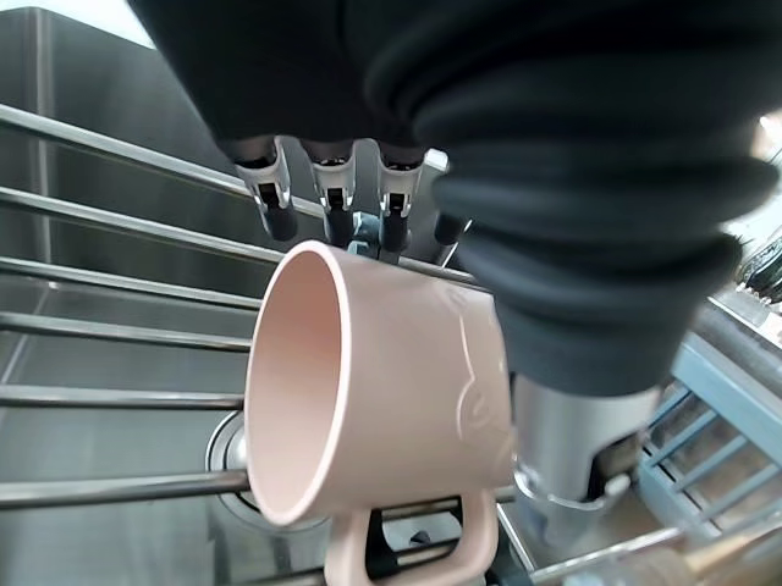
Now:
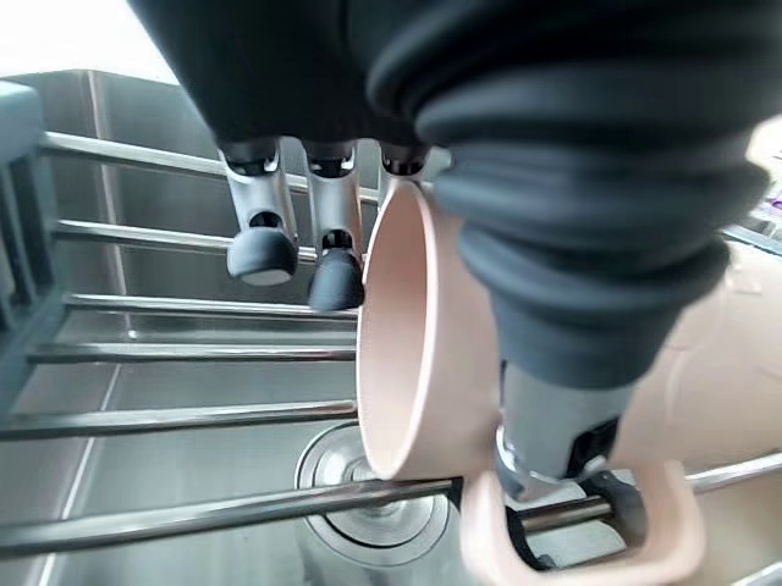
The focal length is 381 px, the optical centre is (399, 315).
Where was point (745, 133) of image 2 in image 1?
on the gripper
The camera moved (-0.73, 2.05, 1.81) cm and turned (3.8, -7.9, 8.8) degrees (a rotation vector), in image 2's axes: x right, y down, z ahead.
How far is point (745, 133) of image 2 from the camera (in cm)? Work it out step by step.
Match in image 1: it moves with the camera, so can't triangulate
Depth ≈ 4.3 cm
